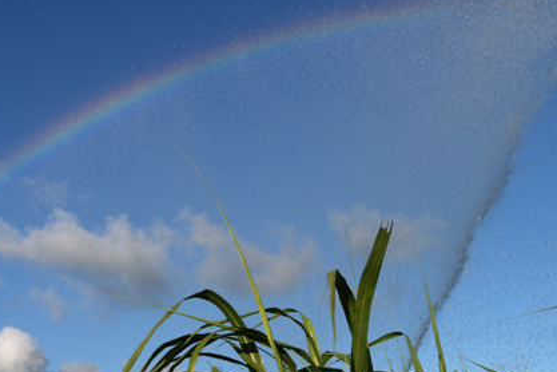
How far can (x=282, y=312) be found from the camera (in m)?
1.37

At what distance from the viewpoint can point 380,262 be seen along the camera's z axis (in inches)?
46.2

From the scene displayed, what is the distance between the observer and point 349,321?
1.25 meters

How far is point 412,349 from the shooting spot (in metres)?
1.36

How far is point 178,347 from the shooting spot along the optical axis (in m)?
1.18

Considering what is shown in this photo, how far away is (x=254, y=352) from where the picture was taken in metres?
1.24

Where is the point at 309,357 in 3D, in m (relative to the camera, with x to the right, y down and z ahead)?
(0.06, 0.36, 1.32)

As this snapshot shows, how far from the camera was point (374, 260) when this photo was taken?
118 centimetres

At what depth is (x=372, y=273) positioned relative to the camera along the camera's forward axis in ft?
3.90

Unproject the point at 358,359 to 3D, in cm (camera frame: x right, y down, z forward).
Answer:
(15, 33, 118)

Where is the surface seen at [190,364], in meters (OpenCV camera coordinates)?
(-0.15, 0.31, 1.07)

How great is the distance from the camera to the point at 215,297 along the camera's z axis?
4.12 ft
